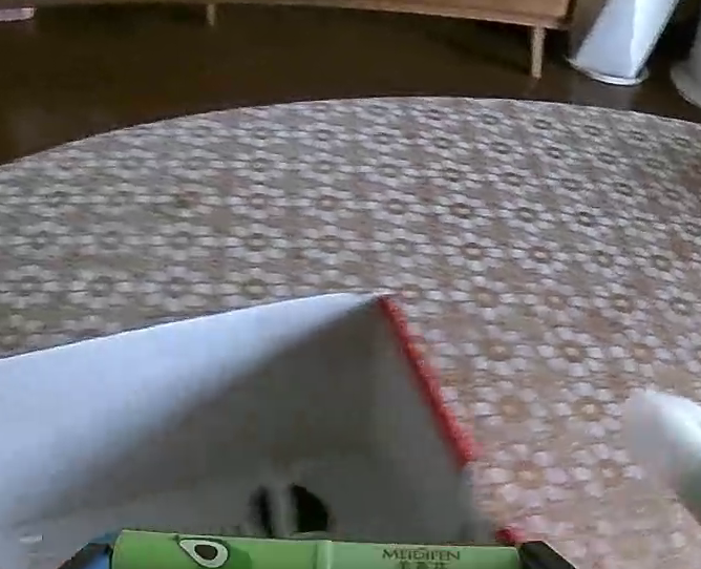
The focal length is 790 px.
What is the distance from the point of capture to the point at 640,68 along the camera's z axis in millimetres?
1875

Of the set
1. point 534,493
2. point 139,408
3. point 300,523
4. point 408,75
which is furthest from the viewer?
point 408,75

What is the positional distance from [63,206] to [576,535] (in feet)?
1.313

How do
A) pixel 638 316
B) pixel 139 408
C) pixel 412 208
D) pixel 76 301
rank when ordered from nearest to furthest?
pixel 139 408
pixel 76 301
pixel 638 316
pixel 412 208

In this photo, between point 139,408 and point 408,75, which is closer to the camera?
point 139,408

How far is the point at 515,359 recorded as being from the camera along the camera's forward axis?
46.5 cm

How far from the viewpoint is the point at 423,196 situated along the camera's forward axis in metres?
0.578

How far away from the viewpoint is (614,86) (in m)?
1.838

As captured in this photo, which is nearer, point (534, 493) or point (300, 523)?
point (300, 523)

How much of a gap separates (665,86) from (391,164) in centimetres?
156.3

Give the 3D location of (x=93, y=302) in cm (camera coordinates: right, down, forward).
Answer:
(-15.7, 0.9, 46.6)

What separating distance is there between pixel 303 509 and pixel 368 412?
0.184ft

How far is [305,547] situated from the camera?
14.0 centimetres

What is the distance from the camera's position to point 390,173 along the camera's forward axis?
596mm

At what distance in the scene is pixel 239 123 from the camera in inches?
24.75

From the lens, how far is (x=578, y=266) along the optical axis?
540mm

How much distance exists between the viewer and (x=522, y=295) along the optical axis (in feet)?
1.670

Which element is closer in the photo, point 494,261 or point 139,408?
point 139,408

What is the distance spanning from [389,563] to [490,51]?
186.5 cm

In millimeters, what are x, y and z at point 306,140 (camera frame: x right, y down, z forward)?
(-34, -115, 621)

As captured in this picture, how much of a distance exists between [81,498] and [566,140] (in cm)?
50.3

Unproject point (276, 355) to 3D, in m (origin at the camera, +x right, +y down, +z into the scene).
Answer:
(-0.032, 0.030, 0.337)

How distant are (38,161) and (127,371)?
329 mm
